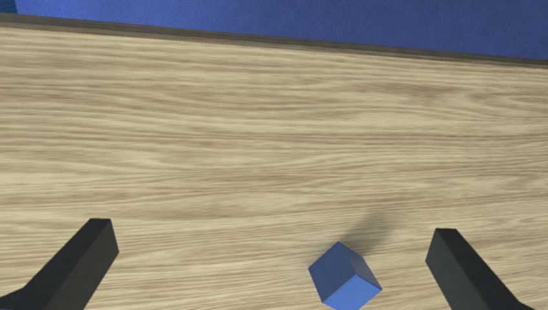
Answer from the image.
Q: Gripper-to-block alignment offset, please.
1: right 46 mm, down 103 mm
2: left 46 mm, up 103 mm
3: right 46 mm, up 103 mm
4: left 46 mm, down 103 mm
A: 1
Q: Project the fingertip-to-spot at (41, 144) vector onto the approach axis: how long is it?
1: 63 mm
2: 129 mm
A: 1
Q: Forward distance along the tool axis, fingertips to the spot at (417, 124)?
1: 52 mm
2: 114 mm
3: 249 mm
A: 2
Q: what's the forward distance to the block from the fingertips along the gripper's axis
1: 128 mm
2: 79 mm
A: 2
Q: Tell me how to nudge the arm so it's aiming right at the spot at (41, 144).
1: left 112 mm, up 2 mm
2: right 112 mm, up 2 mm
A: 1
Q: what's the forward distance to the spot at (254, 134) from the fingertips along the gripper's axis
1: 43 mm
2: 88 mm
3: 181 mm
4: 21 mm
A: 2
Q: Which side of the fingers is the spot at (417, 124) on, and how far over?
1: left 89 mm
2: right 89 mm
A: 2
